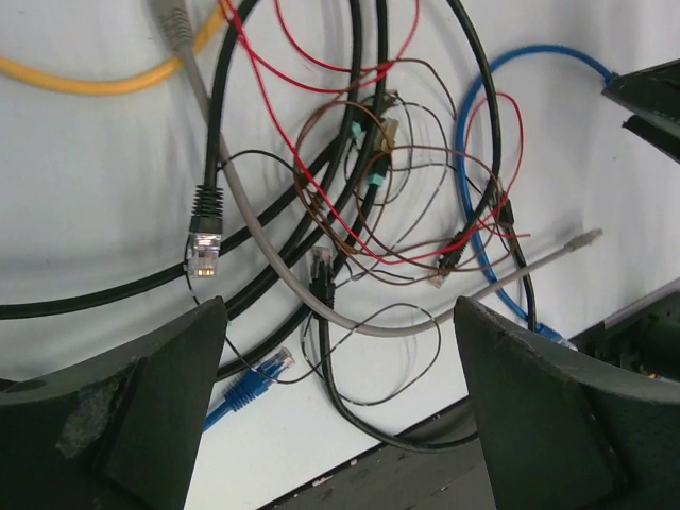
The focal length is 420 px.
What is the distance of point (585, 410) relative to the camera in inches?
2.70

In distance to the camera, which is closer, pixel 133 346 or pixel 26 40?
pixel 133 346

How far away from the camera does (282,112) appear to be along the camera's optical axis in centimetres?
23.2

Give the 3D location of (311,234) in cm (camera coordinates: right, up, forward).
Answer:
(-1.8, 1.4, 23.7)

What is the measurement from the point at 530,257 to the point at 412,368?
0.487ft

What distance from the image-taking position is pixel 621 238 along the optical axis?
1.415ft

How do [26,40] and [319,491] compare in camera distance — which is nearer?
[26,40]

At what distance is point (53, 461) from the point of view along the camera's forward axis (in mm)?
61

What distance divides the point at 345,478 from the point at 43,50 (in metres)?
0.294

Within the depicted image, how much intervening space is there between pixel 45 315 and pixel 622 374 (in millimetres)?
204

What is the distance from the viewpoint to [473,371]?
12.7cm

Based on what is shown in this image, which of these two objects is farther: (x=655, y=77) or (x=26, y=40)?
(x=655, y=77)

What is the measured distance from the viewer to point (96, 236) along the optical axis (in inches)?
7.62

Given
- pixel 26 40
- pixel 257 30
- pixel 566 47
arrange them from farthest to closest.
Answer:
1. pixel 566 47
2. pixel 257 30
3. pixel 26 40

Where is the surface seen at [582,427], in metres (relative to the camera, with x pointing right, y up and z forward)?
(0.040, -0.029, 0.069)

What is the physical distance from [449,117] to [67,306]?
0.844 feet

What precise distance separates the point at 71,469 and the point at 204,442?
18.4 centimetres

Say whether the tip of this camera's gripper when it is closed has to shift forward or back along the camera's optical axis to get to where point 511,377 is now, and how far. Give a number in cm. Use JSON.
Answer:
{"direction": "back", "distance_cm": 5.1}

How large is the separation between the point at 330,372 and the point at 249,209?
0.116 meters

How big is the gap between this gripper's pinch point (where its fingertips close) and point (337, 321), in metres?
0.089

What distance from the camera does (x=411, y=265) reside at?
11.47 inches

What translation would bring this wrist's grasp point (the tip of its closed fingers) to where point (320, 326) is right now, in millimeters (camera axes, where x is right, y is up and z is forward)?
(-12, -23, 97)

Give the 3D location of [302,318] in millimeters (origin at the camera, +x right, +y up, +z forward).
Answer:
(-25, -36, 247)

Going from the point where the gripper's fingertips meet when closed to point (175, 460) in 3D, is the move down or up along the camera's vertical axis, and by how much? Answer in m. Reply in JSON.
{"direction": "down", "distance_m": 0.034}

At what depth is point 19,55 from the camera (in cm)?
17.2

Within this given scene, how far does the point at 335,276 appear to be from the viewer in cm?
25.2

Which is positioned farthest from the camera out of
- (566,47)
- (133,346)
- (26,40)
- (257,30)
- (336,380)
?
(566,47)
